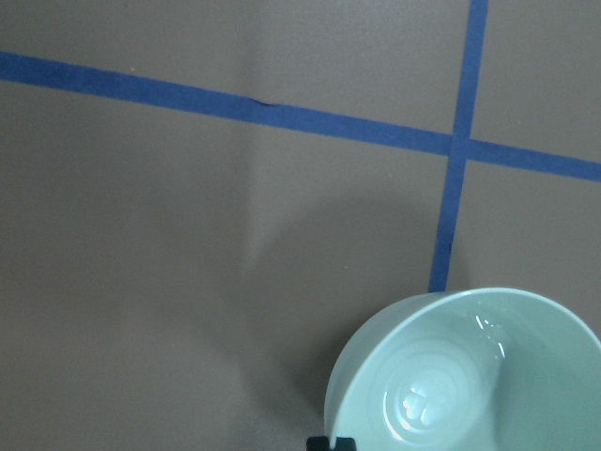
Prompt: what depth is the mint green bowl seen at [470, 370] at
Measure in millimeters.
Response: About 212 mm.

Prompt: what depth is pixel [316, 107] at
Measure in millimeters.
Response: About 186 mm.

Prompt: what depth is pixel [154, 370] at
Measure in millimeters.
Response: About 181 mm.

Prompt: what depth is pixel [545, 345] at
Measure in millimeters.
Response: About 193 mm.

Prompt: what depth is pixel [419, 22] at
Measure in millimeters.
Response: About 193 mm.

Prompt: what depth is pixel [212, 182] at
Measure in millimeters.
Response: About 178 mm.

